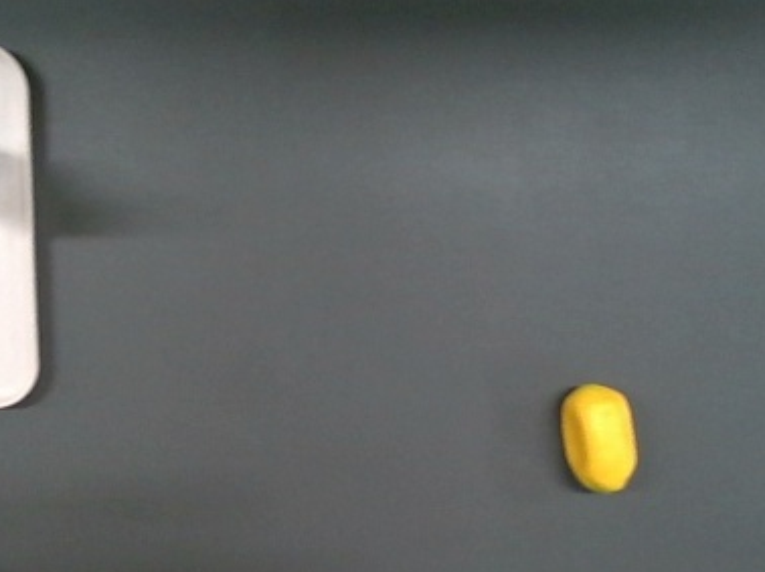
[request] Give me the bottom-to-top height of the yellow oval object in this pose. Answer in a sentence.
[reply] Its top is 47 millimeters up.
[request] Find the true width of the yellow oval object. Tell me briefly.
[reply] Close to 50 millimeters.
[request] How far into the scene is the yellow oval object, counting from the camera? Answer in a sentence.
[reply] It's 557 millimeters away.
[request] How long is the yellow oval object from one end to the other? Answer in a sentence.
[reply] I'd guess 79 millimeters.
